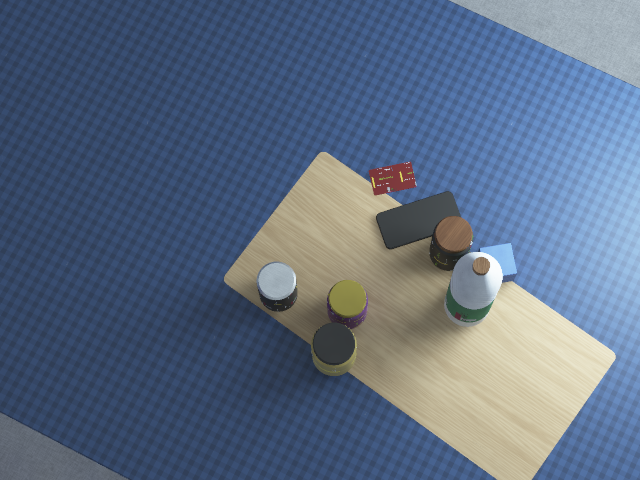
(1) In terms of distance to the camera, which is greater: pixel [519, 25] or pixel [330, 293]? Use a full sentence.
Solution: Measured from the camera, the farther of pixel [519, 25] and pixel [330, 293] is pixel [519, 25].
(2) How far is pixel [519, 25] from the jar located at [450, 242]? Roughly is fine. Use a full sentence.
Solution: In the real scene, pixel [519, 25] and the jar located at [450, 242] are separated by 1.4 meters, point to point.
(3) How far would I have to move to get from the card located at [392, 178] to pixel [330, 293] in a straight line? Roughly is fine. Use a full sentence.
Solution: The segment joining the card located at [392, 178] and pixel [330, 293] has a length of 0.3 meters.
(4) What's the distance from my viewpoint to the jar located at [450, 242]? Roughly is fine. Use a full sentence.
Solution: The distance between the lens and the jar located at [450, 242] is 2.8 meters.
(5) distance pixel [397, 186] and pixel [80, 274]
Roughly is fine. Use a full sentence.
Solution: distance from pixel [397, 186] to pixel [80, 274] is roughly 0.6 meters
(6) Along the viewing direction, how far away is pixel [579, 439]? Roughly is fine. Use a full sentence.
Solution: The depth of pixel [579, 439] is 2.8 meters.
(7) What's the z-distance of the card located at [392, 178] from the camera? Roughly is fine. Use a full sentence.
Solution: From where the picture was taken, the card located at [392, 178] is about 3.0 meters away.
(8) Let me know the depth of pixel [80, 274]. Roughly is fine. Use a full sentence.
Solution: Measured from the camera, pixel [80, 274] is 2.9 meters away.
